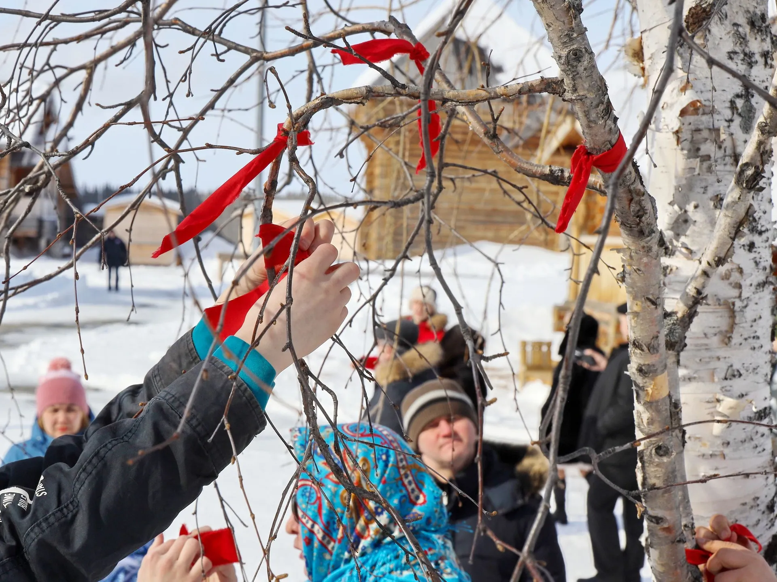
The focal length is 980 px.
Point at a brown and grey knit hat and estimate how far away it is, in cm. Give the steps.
Location: (434, 406)
Opposite edges: (402, 418), (465, 393)
Size in the image = √((465 - 402)² + (418 - 393)²) = 68 px
Actual size ≈ 20.0 cm
Distance = focal length × actual size / size in the image = 980 × 20.0 / 68 = 288.2 cm
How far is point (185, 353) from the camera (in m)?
1.908
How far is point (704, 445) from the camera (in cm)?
208.0
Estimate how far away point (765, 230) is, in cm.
202.0
